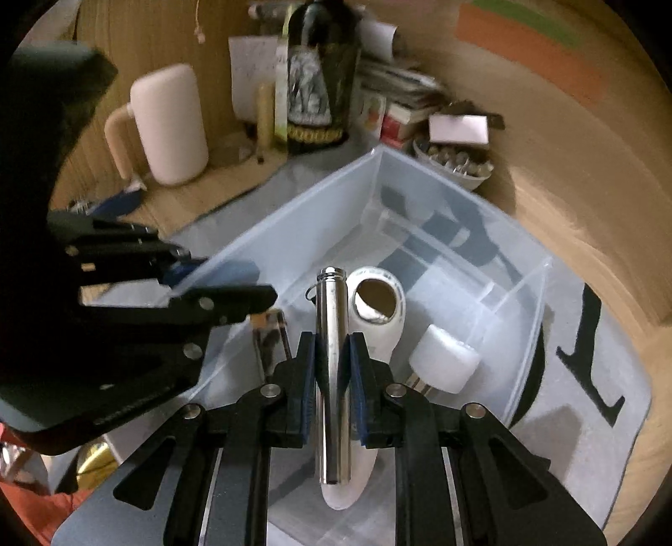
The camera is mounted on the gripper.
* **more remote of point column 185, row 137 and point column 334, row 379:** point column 185, row 137
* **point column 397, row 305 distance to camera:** 149 millimeters
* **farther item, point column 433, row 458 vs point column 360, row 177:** point column 360, row 177
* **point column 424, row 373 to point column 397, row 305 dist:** 44 millimeters
